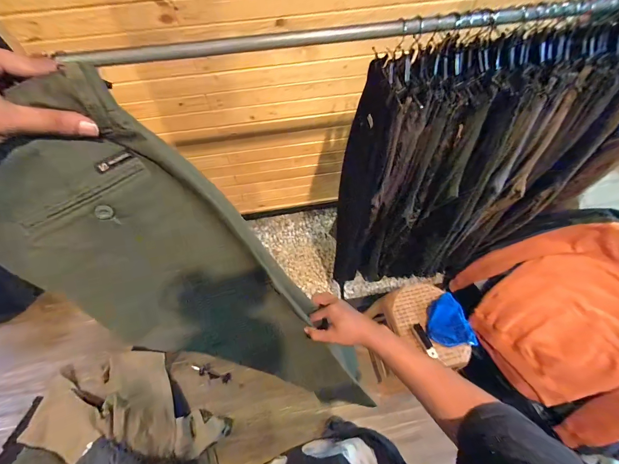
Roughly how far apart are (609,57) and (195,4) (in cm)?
114.2

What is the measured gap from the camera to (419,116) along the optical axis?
0.680m

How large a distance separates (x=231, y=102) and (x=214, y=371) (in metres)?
1.239

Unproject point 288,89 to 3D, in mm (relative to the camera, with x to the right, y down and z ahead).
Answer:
(-82, -568, 1103)

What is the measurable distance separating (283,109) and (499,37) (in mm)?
756

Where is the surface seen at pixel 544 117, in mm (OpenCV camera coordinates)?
(628, -306, 738)

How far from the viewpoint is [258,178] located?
1.443 m

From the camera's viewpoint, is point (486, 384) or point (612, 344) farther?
point (486, 384)

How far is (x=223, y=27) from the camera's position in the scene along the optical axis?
3.003 feet

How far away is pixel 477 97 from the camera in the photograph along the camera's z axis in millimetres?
668

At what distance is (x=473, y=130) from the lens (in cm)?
73.6

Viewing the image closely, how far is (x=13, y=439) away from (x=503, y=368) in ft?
6.736

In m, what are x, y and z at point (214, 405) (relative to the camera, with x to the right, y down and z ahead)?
(-0.442, 0.812, 1.289)

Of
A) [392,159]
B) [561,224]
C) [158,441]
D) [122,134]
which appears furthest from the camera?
[158,441]

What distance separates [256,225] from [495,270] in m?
1.270

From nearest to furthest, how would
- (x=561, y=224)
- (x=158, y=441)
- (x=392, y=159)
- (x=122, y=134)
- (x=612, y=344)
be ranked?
(x=122, y=134)
(x=392, y=159)
(x=612, y=344)
(x=561, y=224)
(x=158, y=441)

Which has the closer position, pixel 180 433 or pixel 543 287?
pixel 543 287

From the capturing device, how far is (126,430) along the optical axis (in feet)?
3.842

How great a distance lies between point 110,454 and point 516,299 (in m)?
1.709

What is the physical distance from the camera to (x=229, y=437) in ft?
4.069

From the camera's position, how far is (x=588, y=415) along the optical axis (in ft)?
3.115

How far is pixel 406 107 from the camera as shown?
0.671m

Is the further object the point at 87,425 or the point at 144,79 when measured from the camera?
the point at 87,425
